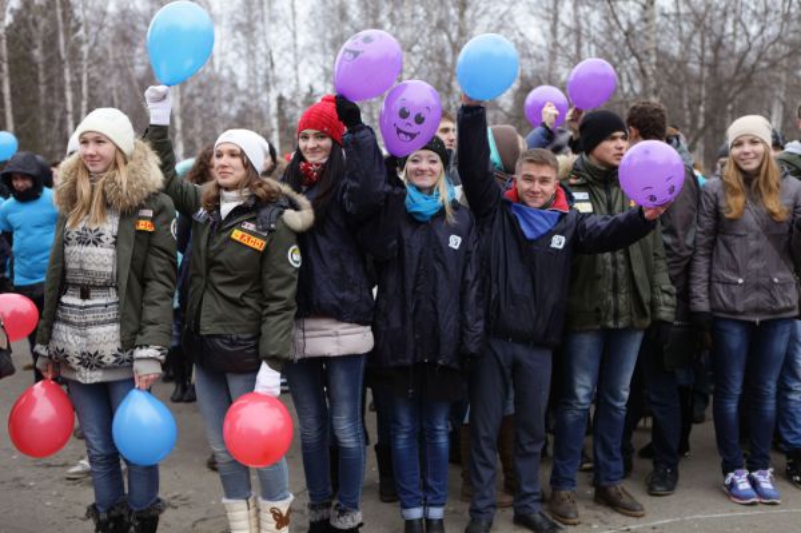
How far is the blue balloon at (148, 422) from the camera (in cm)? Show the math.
Edges: (144, 390), (144, 466)
Real span ~ 32.3 cm
Span in the image = 466 - 390 = 76 px
Focal length ~ 740 px
Distance = focal length * real span / span in the image = 740 * 32.3 / 76 = 314.5 cm
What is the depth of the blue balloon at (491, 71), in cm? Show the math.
Edges: (487, 33), (487, 101)
Real span ~ 32.1 cm
Span in the image = 101 - 33 = 68 px
Distance = focal length * real span / span in the image = 740 * 32.1 / 68 = 349.3 cm
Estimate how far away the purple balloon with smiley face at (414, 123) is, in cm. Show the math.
Edges: (405, 80), (405, 157)
Real span ~ 35.2 cm
Span in the image = 157 - 80 = 77 px
Distance = focal length * real span / span in the image = 740 * 35.2 / 77 = 338.3 cm
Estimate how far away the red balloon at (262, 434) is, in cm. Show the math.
Edges: (257, 392), (257, 468)
Real span ~ 31.2 cm
Span in the image = 468 - 392 = 76 px
Distance = focal length * real span / span in the image = 740 * 31.2 / 76 = 303.8 cm
